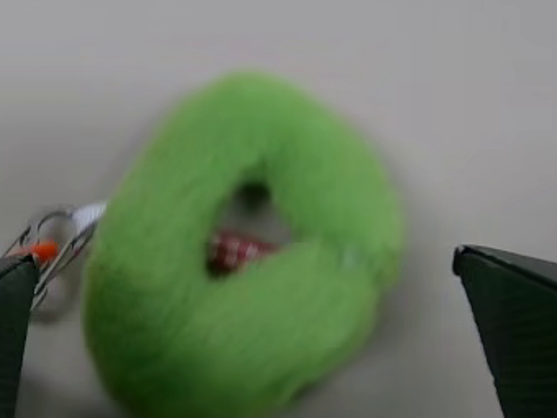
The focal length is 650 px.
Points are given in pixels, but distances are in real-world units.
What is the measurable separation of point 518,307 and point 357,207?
35mm

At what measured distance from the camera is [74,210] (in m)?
0.130

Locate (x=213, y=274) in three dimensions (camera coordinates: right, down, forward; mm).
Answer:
(-12, 12, 118)

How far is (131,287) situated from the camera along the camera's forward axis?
0.348 feet

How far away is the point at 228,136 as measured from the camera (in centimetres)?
12.2

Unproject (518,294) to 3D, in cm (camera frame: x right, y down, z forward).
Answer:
(3.1, 1.1, 9.1)

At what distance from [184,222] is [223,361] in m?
0.025

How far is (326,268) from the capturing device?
0.369 feet

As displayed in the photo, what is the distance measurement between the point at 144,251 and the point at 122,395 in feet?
0.080

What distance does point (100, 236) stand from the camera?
113 mm

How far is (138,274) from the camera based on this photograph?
107 millimetres

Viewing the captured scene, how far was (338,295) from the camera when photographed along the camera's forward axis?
0.111m

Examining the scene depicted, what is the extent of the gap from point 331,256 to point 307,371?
2.0 centimetres

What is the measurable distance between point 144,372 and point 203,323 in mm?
13

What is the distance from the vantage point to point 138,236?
0.109 metres

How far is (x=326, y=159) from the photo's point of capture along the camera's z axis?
0.121 meters

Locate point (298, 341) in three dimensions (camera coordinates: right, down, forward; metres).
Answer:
(0.003, 0.022, 0.107)
